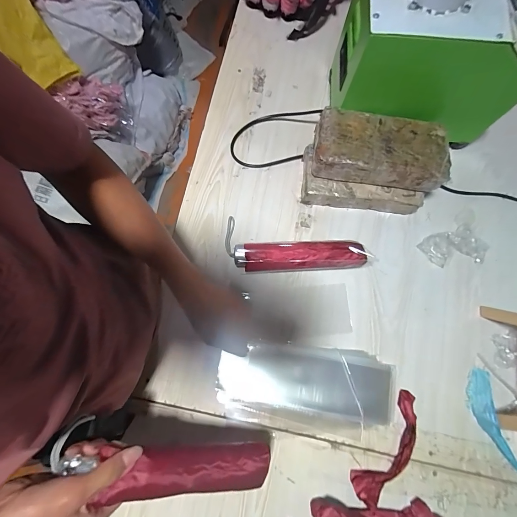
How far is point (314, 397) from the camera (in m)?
0.488
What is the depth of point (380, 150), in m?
0.491
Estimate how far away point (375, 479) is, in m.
0.461
